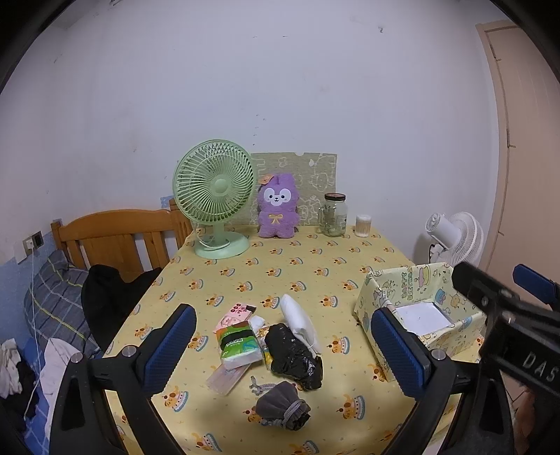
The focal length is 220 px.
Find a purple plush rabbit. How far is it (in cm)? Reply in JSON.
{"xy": [279, 196], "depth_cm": 70.5}
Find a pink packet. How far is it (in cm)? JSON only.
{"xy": [240, 312], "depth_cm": 38.4}
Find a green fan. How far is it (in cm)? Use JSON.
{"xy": [214, 176], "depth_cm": 47.9}
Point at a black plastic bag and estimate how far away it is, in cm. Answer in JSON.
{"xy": [292, 359], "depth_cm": 23.9}
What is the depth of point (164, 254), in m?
0.82
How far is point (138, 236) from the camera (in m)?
0.79
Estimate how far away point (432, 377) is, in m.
0.05
